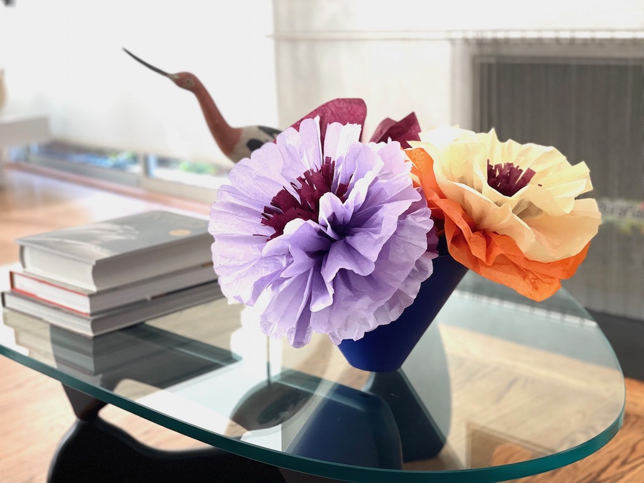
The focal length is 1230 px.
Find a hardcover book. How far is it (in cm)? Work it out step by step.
Position in the image: (107, 295)
Edge pixels: (12, 290), (216, 278)
Span in pixels = sqrt((216 - 12)^2 + (290 - 278)^2) = 204 px
Real span: about 28.2 cm
Distance = focal length * real span / span in pixels = 1230 * 28.2 / 204 = 170.0 cm
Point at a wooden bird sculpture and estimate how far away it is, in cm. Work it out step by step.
Position in the image: (216, 122)
Edge pixels: (124, 48), (256, 149)
Span in pixels = sqrt((256 - 124)^2 + (149 - 48)^2) = 166 px
Real span: about 24.4 cm
Distance = focal length * real span / span in pixels = 1230 * 24.4 / 166 = 180.8 cm
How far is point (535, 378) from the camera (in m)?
1.61
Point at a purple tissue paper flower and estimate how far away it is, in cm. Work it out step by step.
Position in the image: (321, 233)
Edge pixels: (211, 233), (433, 235)
Span in pixels = sqrt((433 - 211)^2 + (235 - 233)^2) = 222 px
Real span: about 23.1 cm
Distance = focal length * real span / span in pixels = 1230 * 23.1 / 222 = 128.0 cm
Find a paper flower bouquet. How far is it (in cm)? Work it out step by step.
Position in the image: (390, 221)
Edge pixels: (216, 238), (593, 202)
Span in pixels = sqrt((593 - 216)^2 + (238 - 202)^2) = 379 px
Real span: about 40.4 cm
Distance = focal length * real span / span in pixels = 1230 * 40.4 / 379 = 131.1 cm
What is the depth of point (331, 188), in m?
1.30
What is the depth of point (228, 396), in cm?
148.2
